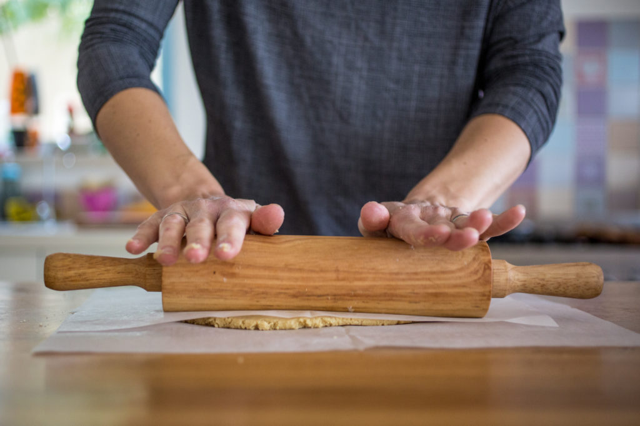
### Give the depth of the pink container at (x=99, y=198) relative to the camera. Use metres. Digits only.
2.07

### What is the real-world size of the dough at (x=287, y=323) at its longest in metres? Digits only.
0.18

